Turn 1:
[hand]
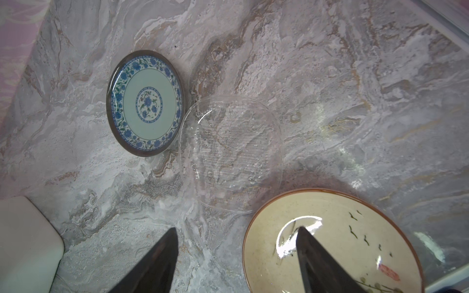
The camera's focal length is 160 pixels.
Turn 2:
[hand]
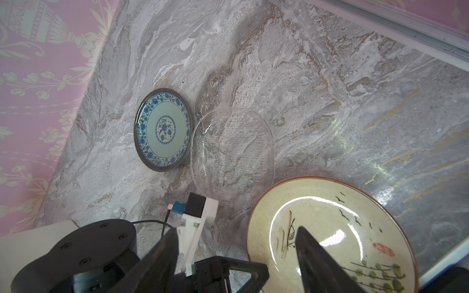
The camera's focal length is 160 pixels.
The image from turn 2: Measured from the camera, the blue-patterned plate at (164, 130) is 0.335 m away.
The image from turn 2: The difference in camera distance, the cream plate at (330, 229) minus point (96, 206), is -0.210 m.
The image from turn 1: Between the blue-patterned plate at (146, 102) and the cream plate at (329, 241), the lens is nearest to the cream plate.
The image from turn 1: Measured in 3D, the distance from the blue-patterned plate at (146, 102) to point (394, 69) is 0.329 m.
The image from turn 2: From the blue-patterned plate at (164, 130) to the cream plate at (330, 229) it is 0.322 m.
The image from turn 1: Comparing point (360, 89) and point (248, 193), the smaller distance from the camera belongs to point (360, 89).
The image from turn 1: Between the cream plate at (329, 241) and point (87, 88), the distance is 0.464 m.
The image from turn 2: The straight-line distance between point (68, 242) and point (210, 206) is 0.143 m.
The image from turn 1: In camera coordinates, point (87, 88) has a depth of 0.311 m.
